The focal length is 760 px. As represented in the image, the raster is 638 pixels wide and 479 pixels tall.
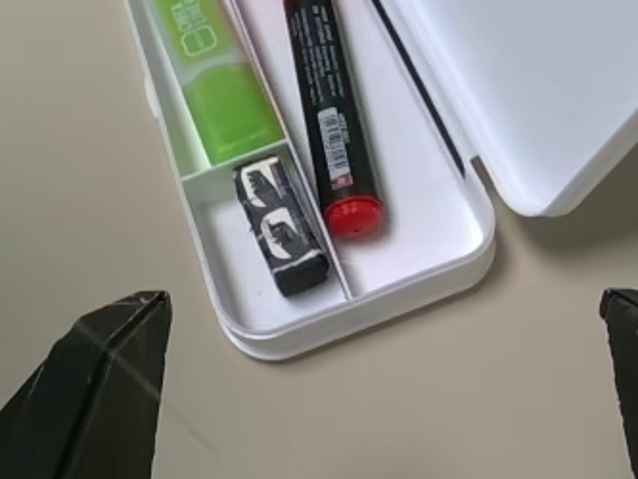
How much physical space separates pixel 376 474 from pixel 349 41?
5.83 inches

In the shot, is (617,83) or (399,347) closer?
(617,83)

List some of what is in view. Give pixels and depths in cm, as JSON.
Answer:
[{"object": "red marker", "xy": [332, 104], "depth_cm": 24.1}, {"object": "white case", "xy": [410, 261], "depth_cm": 22.5}]

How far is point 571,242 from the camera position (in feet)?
0.748

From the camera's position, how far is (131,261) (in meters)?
0.241

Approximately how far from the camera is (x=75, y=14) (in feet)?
0.970

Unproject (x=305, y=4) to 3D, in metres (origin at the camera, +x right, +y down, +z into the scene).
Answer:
(-0.005, -0.081, 0.264)

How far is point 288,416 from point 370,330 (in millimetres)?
35

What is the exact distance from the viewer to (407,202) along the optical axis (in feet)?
0.771

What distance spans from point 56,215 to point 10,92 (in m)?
0.060

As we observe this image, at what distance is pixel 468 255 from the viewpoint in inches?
8.52

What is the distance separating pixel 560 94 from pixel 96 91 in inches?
6.41

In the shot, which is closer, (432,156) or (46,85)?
(432,156)

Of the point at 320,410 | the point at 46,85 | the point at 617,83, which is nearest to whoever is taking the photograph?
the point at 617,83

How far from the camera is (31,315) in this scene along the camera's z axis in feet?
0.774

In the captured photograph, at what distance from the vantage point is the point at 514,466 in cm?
19.7

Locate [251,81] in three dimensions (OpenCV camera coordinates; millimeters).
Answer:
(-23, -53, 257)

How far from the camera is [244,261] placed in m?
0.234
